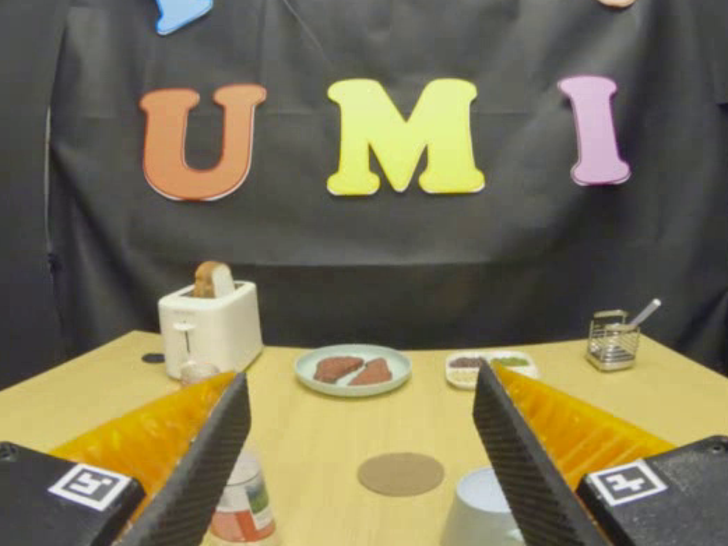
3D distance between the spot at column 679, row 310 and the spot at column 397, row 441 ... 35.2 inches
viewer distance to the spot at column 428, row 347 ... 39.0 inches
straight-line distance the spot at column 625, row 17 to the spot at column 428, row 347 ... 44.2 inches
measured depth of the spot at column 397, row 441 ... 21.7 inches
the spot at column 493, row 233 observed depth ... 38.2 inches
real distance the spot at column 493, row 233 to the spot at column 720, row 393 ... 24.1 inches
nearer the camera, the spot at column 679, row 310 or the spot at column 16, row 279 ... The spot at column 16, row 279
the spot at column 720, row 393 camera distance ... 20.7 inches
